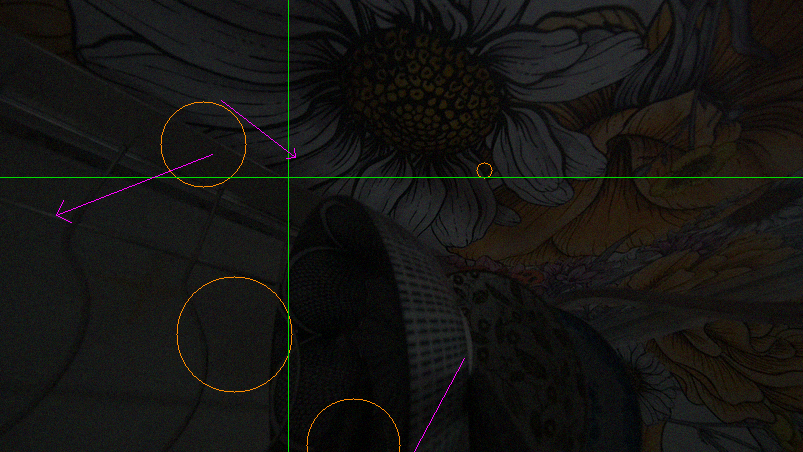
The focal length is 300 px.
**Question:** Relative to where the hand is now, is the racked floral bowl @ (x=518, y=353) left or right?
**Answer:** right

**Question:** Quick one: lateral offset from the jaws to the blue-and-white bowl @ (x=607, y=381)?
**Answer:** 12.8 cm to the right

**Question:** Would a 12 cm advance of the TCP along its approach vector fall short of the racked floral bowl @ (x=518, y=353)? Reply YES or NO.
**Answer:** NO

